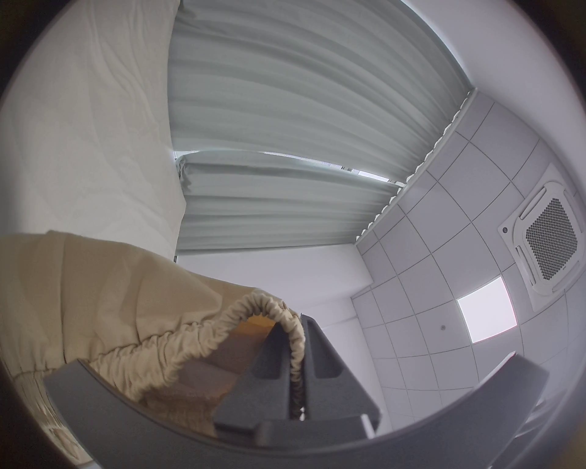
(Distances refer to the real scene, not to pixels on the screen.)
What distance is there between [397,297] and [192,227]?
9.415 ft

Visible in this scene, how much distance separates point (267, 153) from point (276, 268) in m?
1.462

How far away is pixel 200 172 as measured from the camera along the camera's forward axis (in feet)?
3.646

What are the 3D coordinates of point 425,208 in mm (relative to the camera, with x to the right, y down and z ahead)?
(1643, -324, 1598)

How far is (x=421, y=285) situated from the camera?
1659mm

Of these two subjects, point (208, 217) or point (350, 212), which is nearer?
point (208, 217)

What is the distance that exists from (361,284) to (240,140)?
2513 millimetres

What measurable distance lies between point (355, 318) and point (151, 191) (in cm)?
337.0

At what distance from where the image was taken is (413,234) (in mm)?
1778

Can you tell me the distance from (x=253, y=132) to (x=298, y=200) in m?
0.805

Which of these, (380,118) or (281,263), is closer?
(380,118)

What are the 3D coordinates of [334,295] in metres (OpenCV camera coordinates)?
(0.619, 0.908, 2.245)

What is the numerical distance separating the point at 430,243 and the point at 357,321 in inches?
77.59

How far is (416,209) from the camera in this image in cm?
170.6

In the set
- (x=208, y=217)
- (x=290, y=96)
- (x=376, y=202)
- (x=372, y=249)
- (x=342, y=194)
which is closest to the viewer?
(x=290, y=96)

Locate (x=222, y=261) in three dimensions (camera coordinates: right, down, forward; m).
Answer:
(-0.910, 0.348, 1.923)

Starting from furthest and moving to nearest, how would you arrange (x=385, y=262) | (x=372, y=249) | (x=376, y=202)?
1. (x=372, y=249)
2. (x=385, y=262)
3. (x=376, y=202)

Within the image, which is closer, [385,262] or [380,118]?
[380,118]

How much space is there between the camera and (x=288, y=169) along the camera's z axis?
4.279ft

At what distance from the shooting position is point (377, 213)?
220.7cm

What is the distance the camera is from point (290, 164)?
1270 mm

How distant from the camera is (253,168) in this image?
1.225 meters

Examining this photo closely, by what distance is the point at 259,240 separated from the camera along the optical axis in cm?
200.2
